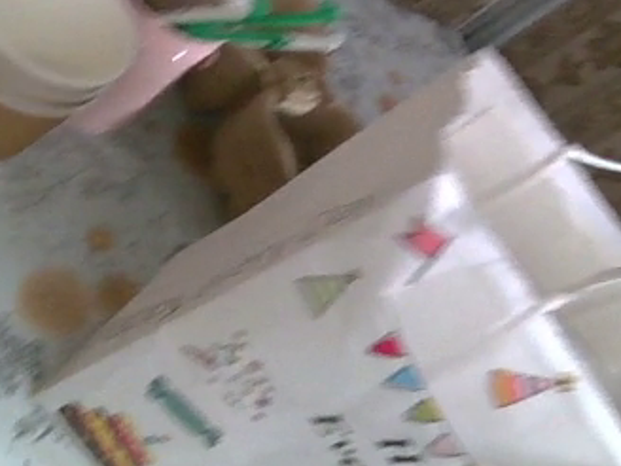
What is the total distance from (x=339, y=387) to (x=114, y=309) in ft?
0.70

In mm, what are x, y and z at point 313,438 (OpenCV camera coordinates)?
(1, 82, 308)

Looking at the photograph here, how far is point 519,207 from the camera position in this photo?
355 millimetres

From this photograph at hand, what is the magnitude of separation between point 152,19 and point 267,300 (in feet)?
0.66

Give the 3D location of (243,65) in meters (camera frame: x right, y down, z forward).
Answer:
(-0.046, -0.115, 0.498)

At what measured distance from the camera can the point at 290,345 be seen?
0.29 m

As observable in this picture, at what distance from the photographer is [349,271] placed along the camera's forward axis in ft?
0.89

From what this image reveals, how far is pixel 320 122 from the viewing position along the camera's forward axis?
54.6cm

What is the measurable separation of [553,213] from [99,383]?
231 mm

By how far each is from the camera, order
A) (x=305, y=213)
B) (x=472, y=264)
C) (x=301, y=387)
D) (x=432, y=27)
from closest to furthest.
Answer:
(x=472, y=264), (x=301, y=387), (x=305, y=213), (x=432, y=27)

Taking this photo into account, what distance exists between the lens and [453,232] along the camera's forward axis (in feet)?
0.82

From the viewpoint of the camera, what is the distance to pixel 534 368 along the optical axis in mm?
259

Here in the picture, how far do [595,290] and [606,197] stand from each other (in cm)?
57.9

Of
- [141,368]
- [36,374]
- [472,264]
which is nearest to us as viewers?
[472,264]

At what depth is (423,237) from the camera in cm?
25.2

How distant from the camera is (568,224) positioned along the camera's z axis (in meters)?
0.35

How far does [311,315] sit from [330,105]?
0.29 metres

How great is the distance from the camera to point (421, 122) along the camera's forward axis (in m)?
0.29

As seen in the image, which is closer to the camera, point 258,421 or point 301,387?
point 301,387

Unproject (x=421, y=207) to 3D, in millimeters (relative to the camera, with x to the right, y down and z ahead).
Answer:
(37, -9, 249)

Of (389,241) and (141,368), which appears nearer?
(389,241)

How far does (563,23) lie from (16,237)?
0.77m

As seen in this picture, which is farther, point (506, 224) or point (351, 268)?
point (506, 224)
